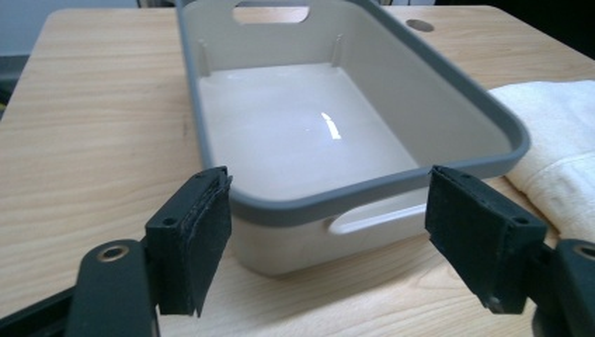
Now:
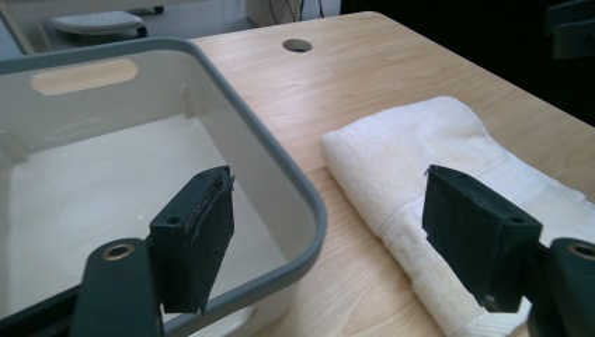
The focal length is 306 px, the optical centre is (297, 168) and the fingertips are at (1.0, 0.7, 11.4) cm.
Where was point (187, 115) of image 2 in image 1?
[333, 64]
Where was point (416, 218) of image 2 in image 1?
[575, 171]
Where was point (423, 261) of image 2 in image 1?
[581, 209]
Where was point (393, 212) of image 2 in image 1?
[549, 164]
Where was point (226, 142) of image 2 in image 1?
[372, 89]
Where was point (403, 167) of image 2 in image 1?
[560, 128]
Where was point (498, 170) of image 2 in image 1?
out of view
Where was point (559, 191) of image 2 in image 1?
out of view
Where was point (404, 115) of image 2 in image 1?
[555, 88]
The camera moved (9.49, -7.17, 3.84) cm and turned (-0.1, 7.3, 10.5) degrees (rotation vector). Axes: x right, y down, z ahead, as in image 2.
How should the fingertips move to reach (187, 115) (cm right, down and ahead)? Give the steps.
Same point in image 1: (333, 64)
Lens distortion: small
Corrected for the turn = (333, 64) rotated by (0.1, -7.3, -10.5) degrees = (275, 62)
Shift in x = 275 − 187 = 88 px
Pixels from centre = 275 − 297 = -22 px
Depth = (focal length × move right − pixels from centre × move ahead) / shift = (306 × 9.49 − (-22) × 3.84) / 88 = (2903.94 − (-84.48)) / 88 = 2988.42 / 88 = 34.0 cm
Right of the camera = (x − centre x) × depth / focal length = (187 − 297) × 34.0 / 306 = -12.2 cm
Down from the camera = (y − centre y) × depth / focal length = (115 − 168) × 34.0 / 306 = -5.9 cm
From the fingertips = (right, down, depth) − fingertips = (-12.2, -5.9, 34.0) − (1.0, 0.7, 11.4) = (-13.2, -6.6, 22.6) cm
Would closing now pinch that exact spot? no
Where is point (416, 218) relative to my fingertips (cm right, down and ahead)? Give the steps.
Same point in image 1: (575, 171)
Lens distortion: small
Corrected for the turn = (575, 171) rotated by (0.1, -7.3, -10.5) degrees = (507, 128)
Shift in x = 507 − 416 = 91 px
Pixels from centre = 507 − 297 = 210 px
Depth = (focal length × move right − pixels from centre × move ahead) / shift = (306 × 9.49 − 210 × 3.84) / 91 = (2903.94 − 806.4) / 91 = 2097.54 / 91 = 23.0 cm
Right of the camera = (x − centre x) × depth / focal length = (416 − 297) × 23.0 / 306 = 8.9 cm
Down from the camera = (y − centre y) × depth / focal length = (218 − 168) × 23.0 / 306 = 3.8 cm
From the fingertips = (right, down, depth) − fingertips = (8.9, 3.8, 23.0) − (1.0, 0.7, 11.4) = (7.9, 3.1, 11.6) cm
Would closing now pinch that exact spot? no
